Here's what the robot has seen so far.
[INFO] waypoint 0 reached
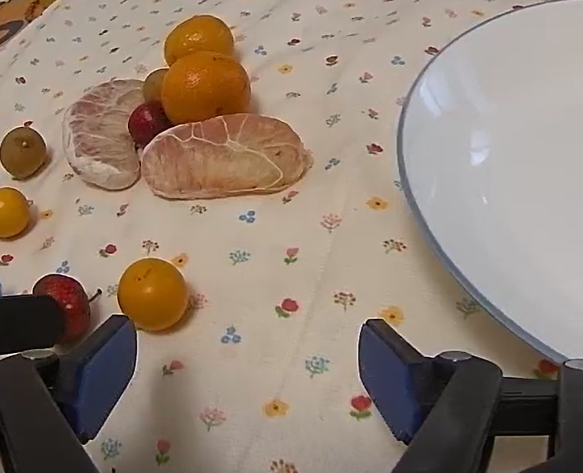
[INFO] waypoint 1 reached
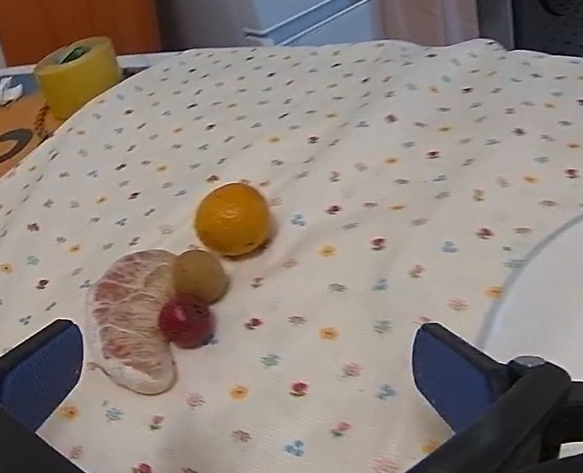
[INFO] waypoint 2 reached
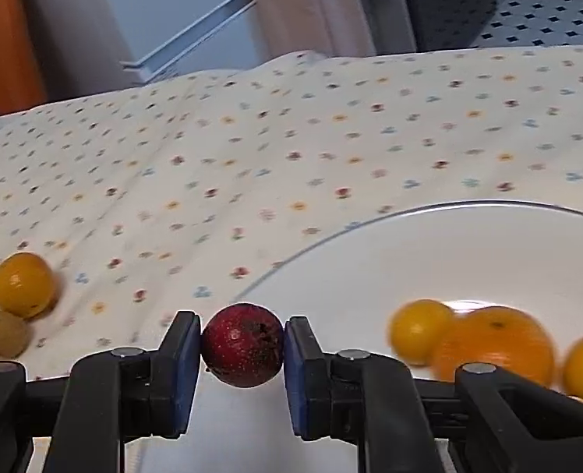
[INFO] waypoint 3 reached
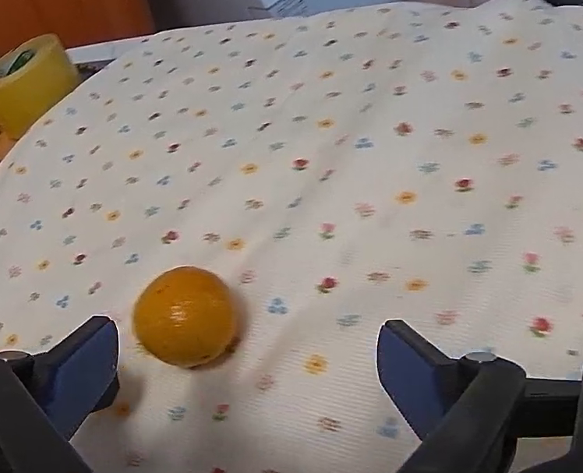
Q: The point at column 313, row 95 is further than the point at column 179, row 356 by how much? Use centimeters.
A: 11.6
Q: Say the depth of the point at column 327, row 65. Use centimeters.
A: 34.2
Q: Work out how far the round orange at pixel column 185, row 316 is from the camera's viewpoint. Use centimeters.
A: 20.4
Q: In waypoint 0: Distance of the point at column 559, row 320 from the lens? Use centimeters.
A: 15.9
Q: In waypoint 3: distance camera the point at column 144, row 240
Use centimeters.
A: 28.0
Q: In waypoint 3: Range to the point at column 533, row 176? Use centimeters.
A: 22.4
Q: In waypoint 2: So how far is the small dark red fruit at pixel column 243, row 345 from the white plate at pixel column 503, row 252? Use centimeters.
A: 13.0
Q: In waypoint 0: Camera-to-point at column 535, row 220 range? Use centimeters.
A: 19.4
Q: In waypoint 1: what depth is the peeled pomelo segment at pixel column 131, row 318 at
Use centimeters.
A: 26.4
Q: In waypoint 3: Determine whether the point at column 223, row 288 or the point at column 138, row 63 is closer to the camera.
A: point at column 223, row 288
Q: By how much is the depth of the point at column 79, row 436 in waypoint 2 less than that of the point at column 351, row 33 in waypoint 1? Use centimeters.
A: 104.6
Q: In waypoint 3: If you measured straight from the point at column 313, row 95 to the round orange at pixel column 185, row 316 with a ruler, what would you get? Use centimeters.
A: 16.8
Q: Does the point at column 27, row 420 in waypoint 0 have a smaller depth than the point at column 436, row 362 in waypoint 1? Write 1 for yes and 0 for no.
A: 1
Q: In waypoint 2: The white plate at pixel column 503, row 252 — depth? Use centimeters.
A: 21.8
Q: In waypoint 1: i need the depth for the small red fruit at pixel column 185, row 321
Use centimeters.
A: 25.4
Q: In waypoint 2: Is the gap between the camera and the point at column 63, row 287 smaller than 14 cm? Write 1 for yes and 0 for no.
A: 0
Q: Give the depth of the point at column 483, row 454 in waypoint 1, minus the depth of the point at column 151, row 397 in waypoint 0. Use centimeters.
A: -11.4
